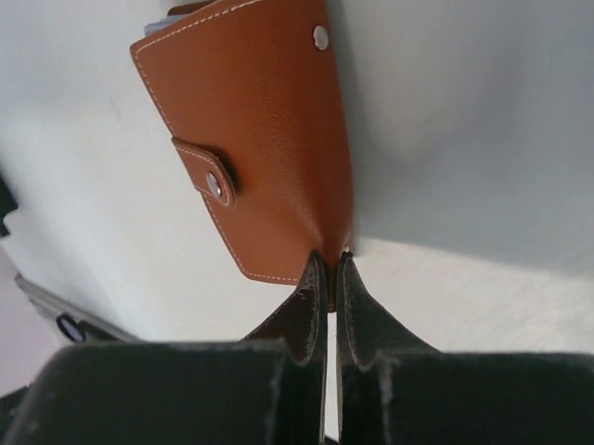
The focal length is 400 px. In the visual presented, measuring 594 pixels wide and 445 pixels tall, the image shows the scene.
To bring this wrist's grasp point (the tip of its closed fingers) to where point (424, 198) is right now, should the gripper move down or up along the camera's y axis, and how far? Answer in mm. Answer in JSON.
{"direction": "up", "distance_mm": 25}

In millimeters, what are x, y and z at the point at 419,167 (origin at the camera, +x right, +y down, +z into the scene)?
(40, -18, 127)

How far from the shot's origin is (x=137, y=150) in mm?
233

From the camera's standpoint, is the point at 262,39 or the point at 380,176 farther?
the point at 380,176

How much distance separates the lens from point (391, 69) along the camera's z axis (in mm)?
116

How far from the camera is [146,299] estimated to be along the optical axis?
0.358m

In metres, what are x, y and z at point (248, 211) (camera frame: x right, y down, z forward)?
(-0.018, -0.004, 0.152)

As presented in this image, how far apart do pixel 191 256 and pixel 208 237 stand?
0.107ft

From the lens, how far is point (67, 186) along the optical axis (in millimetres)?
327

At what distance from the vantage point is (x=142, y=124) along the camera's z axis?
0.707ft

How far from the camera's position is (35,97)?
0.278 metres

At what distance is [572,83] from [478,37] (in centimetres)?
2.6

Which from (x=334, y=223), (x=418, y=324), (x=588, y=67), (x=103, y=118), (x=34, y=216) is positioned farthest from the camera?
(x=34, y=216)

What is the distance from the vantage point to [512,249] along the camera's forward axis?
0.121m

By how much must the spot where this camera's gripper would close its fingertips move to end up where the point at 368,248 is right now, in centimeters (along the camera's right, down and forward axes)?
(1.5, -0.6, 1.2)

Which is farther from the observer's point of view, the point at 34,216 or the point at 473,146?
the point at 34,216

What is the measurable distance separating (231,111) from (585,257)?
11.5 cm

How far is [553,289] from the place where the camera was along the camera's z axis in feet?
0.389

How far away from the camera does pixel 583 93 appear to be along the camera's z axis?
0.291 feet

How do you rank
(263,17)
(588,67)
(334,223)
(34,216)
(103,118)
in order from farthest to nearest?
(34,216), (103,118), (334,223), (263,17), (588,67)

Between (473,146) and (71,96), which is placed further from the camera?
(71,96)

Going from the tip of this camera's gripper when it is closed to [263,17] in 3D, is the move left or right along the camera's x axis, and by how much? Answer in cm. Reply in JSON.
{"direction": "left", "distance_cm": 2.3}

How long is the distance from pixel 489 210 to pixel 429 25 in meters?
0.057

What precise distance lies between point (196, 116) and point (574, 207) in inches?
4.75

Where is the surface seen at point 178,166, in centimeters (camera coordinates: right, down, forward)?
(-6.1, -2.9, 21.5)

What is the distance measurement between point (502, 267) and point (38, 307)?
2.432ft

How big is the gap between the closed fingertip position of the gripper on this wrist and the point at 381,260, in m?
0.023
